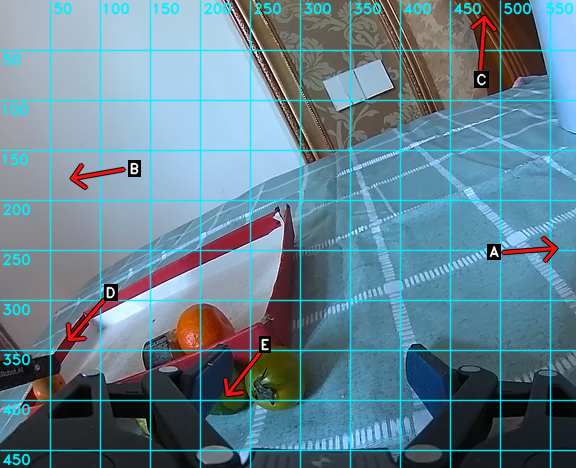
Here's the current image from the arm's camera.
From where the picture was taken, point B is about 89.0 centimeters away.
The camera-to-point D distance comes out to 37.8 centimeters.
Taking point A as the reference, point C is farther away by 60.3 centimeters.
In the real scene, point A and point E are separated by 21.2 centimeters, point to point.
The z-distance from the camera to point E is 18.1 centimeters.
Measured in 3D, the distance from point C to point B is 126.5 centimeters.
